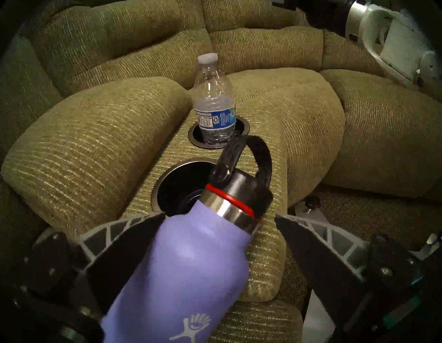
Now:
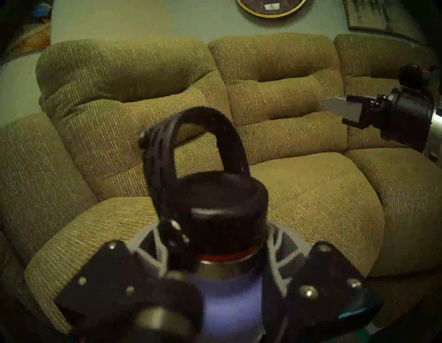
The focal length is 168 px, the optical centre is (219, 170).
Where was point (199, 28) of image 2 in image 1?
out of view
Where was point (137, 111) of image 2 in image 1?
[105, 11]
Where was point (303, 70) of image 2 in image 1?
out of view
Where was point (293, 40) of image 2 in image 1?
out of view
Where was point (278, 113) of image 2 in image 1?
[254, 22]
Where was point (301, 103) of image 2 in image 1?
[278, 14]
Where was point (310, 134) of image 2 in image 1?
[285, 46]
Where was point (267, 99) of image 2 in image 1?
[243, 5]
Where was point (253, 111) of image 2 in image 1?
[227, 16]
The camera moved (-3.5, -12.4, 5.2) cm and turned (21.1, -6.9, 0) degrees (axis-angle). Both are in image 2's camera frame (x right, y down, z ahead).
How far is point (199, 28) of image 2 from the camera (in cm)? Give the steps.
Match in image 1: out of view, so can't triangulate
Estimated depth ≈ 126.8 cm
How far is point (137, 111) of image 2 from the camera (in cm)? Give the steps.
Match in image 1: (105, 11)
Lens distortion: too large to triangulate
Estimated depth ≈ 52.0 cm
